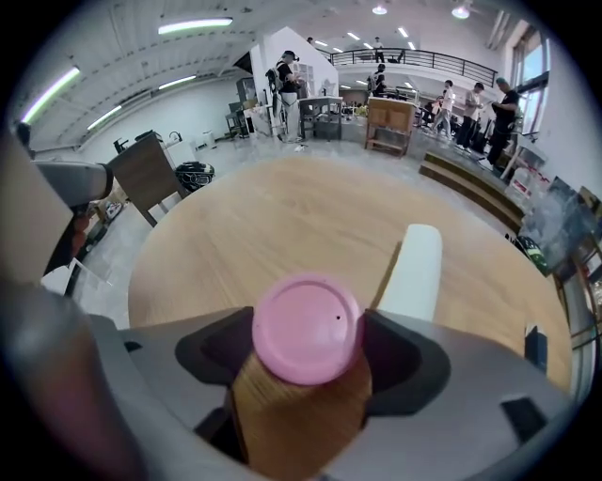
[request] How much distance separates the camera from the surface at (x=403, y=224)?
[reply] Around 16.2 centimetres
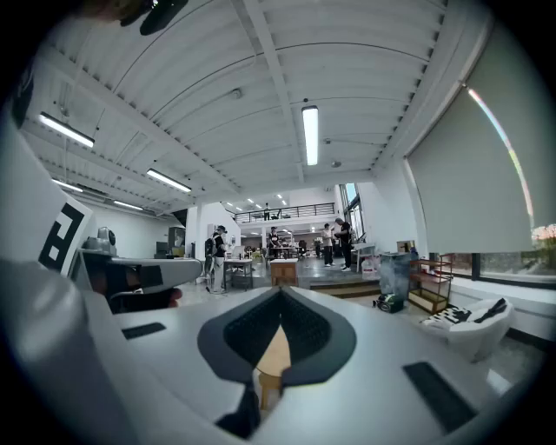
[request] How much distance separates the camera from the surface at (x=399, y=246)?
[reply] Around 209.0 centimetres
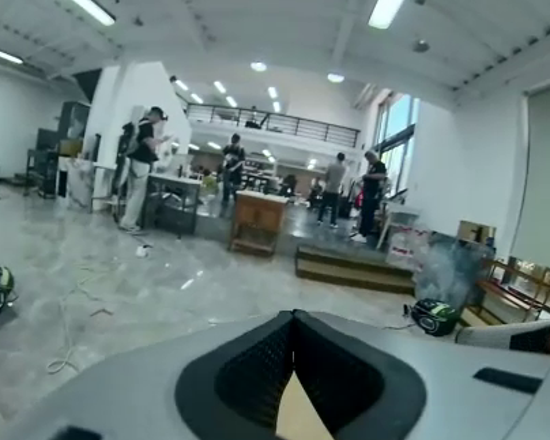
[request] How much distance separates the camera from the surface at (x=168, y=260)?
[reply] Around 193.5 centimetres
